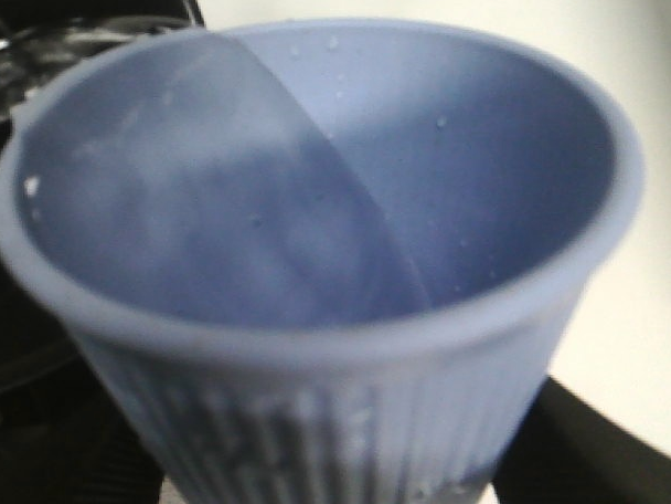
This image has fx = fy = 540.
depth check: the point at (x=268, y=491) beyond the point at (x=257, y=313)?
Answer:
no
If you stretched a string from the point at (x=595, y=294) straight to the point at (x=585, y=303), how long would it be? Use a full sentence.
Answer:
distance from the point at (x=595, y=294) to the point at (x=585, y=303) is roughly 8 millimetres
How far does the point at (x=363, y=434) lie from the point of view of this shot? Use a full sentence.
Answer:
Along the camera's viewing axis, the point at (x=363, y=434) is 60 millimetres out.
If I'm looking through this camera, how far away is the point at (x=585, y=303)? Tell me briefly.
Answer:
The depth at the point at (x=585, y=303) is 338 millimetres.
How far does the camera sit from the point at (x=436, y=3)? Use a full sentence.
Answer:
The range from the camera to the point at (x=436, y=3) is 319 millimetres.
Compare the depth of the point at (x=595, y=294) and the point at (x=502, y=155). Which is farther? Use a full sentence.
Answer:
Of the pair the point at (x=595, y=294) and the point at (x=502, y=155), the one farther out is the point at (x=595, y=294).
